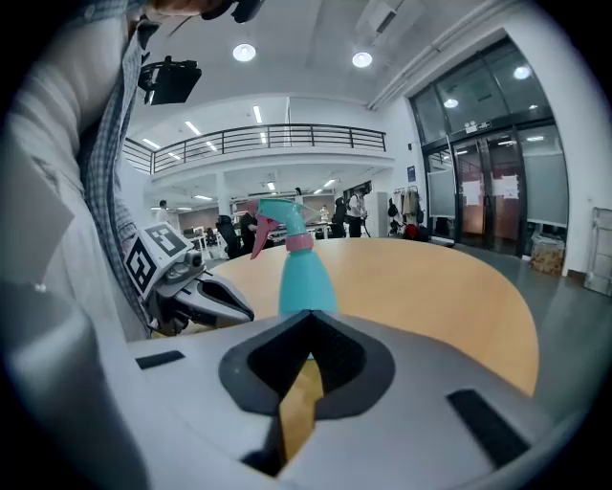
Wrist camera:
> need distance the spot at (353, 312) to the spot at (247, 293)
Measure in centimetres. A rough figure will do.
25 cm.
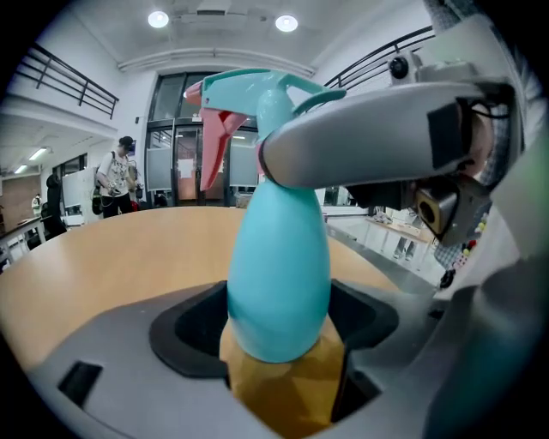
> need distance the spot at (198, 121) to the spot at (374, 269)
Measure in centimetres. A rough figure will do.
346 cm.
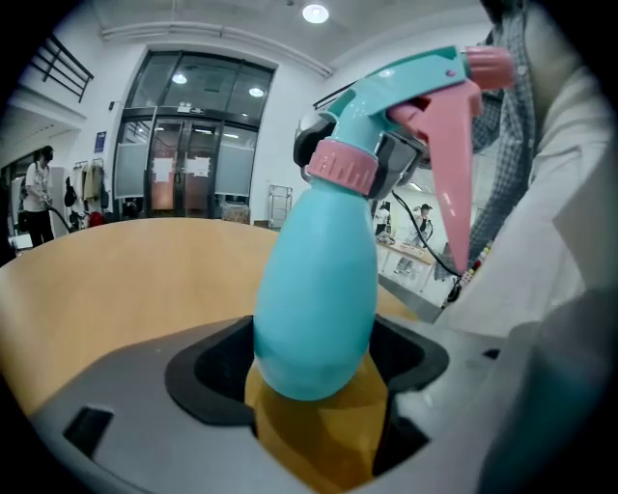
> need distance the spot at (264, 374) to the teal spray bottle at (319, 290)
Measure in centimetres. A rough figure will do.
9 cm.
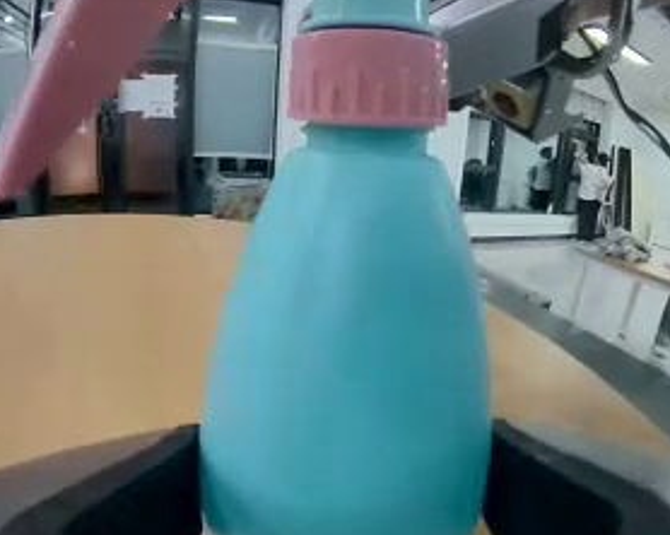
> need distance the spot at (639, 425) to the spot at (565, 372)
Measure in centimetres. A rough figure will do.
7 cm.
